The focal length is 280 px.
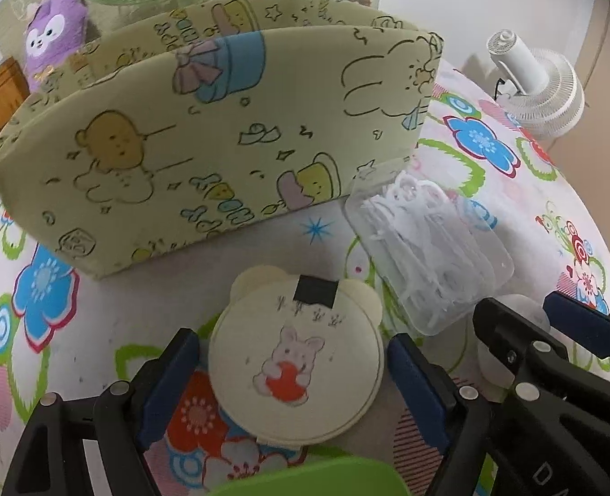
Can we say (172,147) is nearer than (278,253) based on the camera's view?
Yes

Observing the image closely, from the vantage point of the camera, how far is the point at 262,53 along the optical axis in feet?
0.216

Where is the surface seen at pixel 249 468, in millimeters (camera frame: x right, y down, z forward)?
(-22, 93, 87)

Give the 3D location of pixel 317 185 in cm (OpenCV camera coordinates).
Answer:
(0.6, -3.0, 13.1)

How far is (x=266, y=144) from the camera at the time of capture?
97 millimetres

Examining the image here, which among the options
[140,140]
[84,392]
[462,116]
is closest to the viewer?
[140,140]

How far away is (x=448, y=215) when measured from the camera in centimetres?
13.6

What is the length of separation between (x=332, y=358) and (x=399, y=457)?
0.058 meters

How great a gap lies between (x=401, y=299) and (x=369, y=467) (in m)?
0.076

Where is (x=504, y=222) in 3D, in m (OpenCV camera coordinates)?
(0.140, -0.019, 0.156)

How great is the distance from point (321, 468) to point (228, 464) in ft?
0.130

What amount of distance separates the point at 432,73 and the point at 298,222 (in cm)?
10.3

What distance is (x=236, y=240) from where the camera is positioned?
0.141 meters

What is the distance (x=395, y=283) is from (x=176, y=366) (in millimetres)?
101

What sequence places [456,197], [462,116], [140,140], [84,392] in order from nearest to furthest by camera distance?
[140,140], [84,392], [456,197], [462,116]

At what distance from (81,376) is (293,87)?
0.549 ft

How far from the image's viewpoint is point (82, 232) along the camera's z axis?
8.9cm

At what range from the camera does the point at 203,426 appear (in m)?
0.095

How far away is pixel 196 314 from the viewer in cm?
12.1

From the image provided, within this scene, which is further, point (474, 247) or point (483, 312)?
point (474, 247)

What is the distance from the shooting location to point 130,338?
0.112 metres

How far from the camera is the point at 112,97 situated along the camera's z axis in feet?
0.181

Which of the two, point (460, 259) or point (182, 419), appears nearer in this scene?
point (182, 419)
